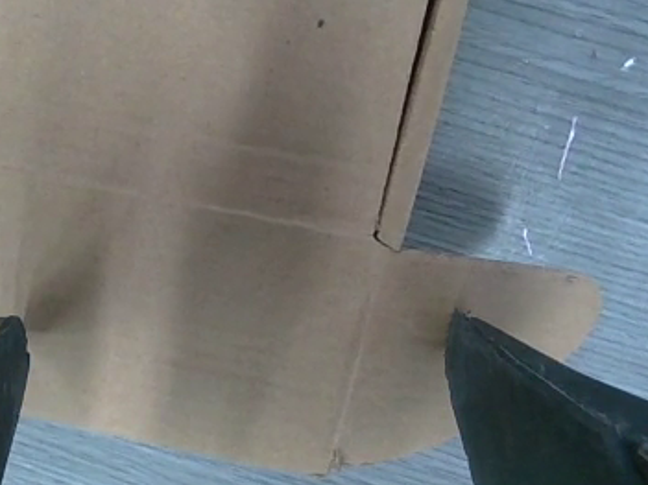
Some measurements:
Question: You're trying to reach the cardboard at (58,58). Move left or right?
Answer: left

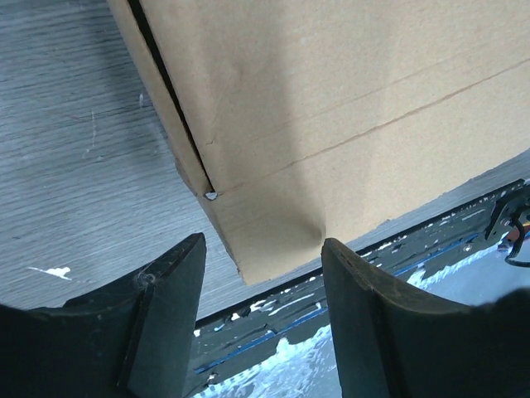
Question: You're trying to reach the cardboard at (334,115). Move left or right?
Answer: right

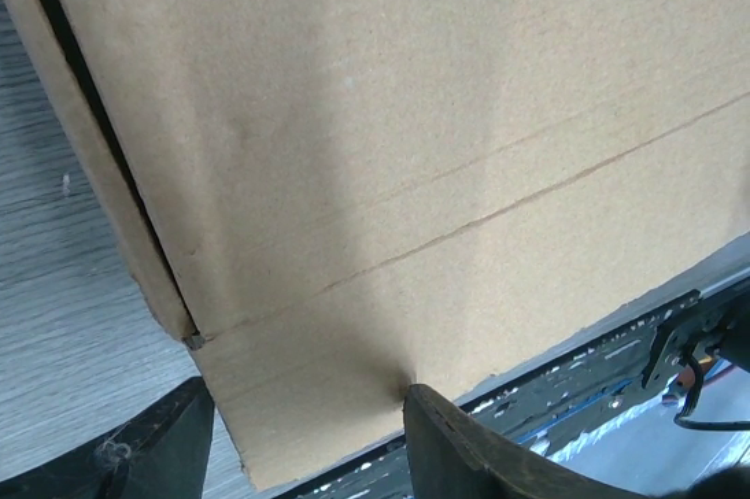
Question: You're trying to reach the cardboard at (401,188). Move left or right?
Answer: right

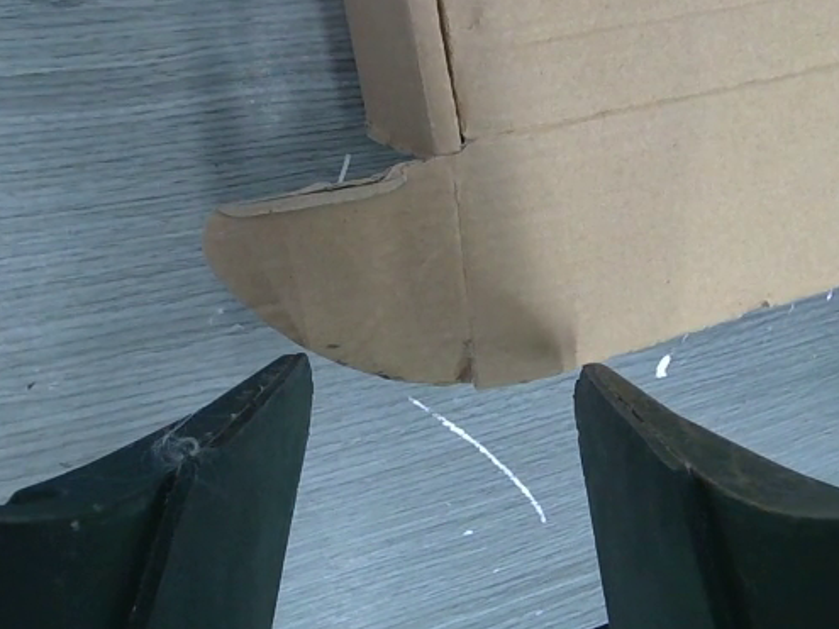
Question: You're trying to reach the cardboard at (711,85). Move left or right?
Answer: right

